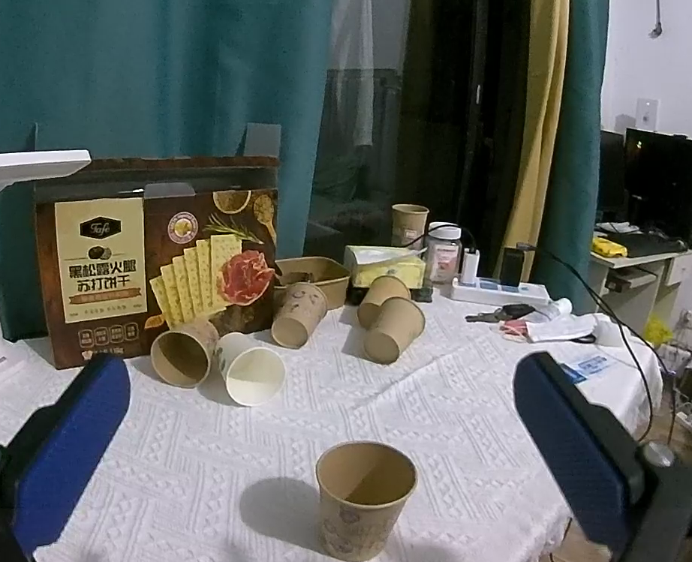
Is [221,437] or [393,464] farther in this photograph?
[221,437]

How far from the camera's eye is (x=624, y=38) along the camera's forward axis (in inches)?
70.68

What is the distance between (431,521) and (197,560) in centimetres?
20.1

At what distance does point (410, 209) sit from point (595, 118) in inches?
27.54

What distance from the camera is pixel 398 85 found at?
4.814 feet

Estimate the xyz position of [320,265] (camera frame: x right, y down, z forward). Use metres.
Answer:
(-0.046, -0.027, 0.844)

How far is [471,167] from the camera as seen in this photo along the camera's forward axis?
4.413 ft

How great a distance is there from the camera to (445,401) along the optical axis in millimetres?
556

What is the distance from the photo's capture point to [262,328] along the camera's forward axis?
692 mm

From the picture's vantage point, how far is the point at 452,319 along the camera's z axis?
2.559 ft

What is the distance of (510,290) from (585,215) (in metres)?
0.56

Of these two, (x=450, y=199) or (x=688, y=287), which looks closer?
(x=450, y=199)

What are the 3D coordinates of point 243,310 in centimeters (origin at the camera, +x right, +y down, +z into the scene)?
(-14.8, 4.4, 65.9)

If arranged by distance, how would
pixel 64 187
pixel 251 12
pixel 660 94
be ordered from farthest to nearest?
1. pixel 660 94
2. pixel 251 12
3. pixel 64 187

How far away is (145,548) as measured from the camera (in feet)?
0.98

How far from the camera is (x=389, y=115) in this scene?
1510 millimetres

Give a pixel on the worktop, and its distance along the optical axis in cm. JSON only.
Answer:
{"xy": [191, 461], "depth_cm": 41.0}

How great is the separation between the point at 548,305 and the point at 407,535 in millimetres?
557
